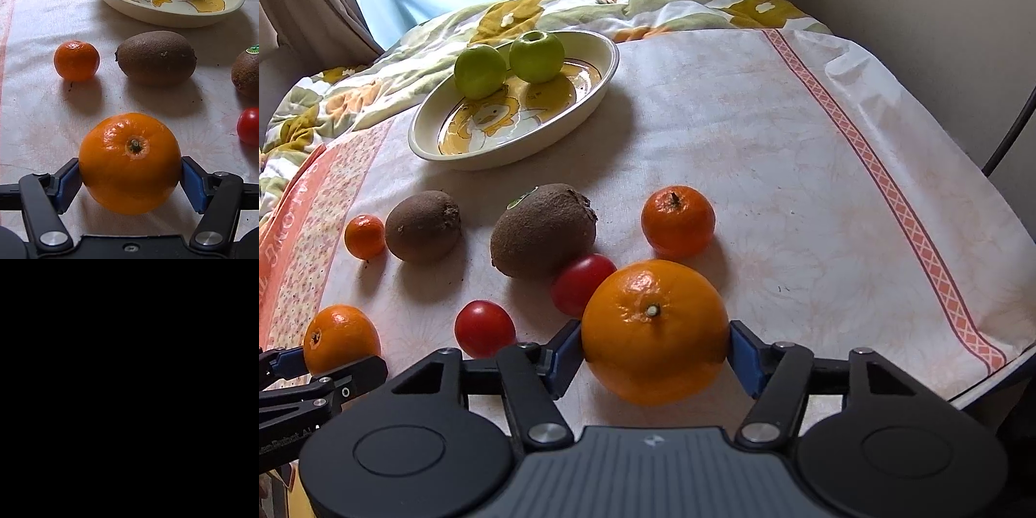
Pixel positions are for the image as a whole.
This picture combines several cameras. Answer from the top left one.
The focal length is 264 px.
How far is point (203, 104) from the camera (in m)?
0.219
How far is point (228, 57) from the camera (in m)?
0.260
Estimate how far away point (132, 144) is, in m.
0.128
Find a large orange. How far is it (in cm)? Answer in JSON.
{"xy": [130, 162], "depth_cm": 12.2}
